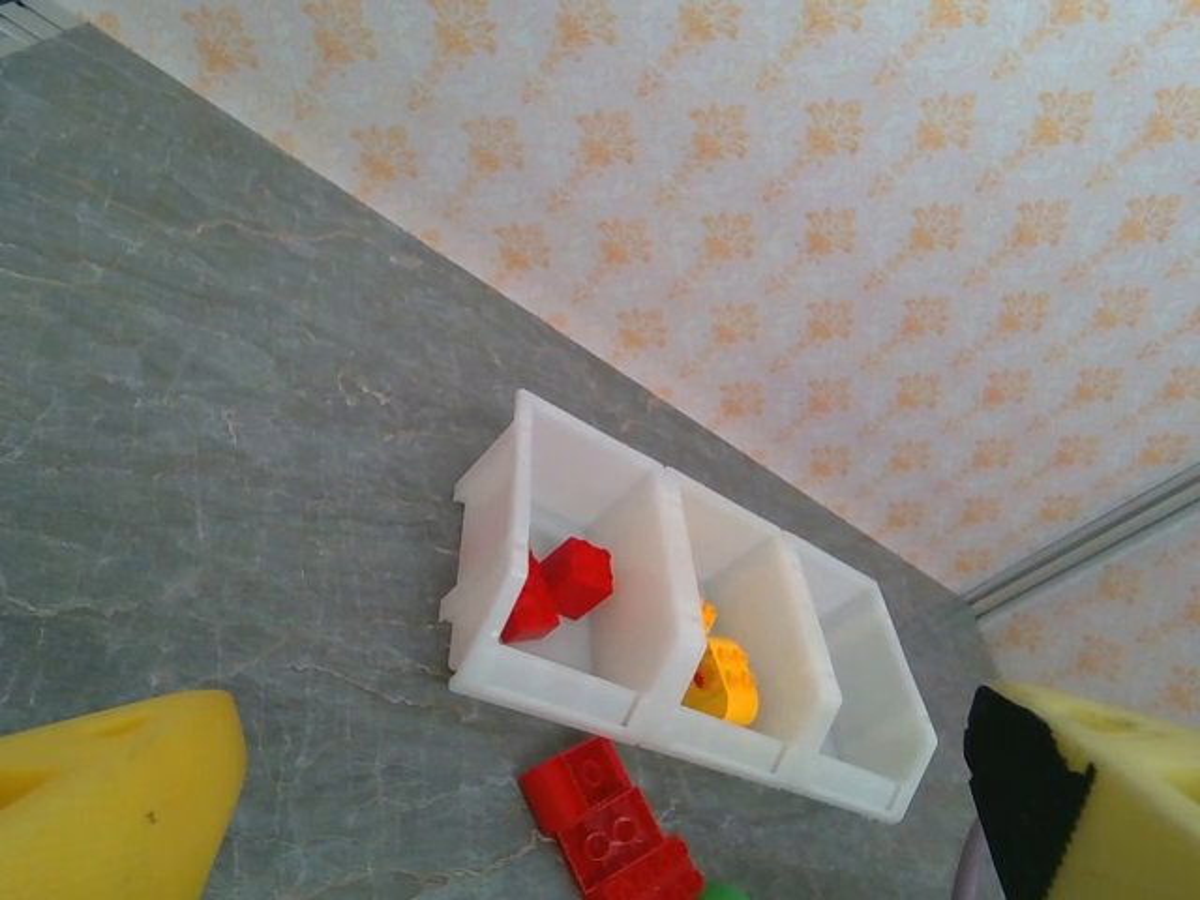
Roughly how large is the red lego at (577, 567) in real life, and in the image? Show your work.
Physical span ≈ 4.4 cm
Opposite edges: (568, 541), (593, 608)
Span in the image = sqrt((593 - 568)^2 + (608 - 541)^2) = 72 px
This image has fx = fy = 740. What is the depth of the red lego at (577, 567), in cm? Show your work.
Distance from the camera = focal length * physical span / span in the image = 740 * 4.4 / 72 = 45.2 cm
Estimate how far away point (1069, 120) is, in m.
0.61
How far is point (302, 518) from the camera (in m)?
0.40
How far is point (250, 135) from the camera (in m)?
0.58
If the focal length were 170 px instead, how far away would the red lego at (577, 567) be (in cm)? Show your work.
Distance from the camera = focal length * physical span / span in the image = 170 * 4.4 / 72 = 10.4 cm
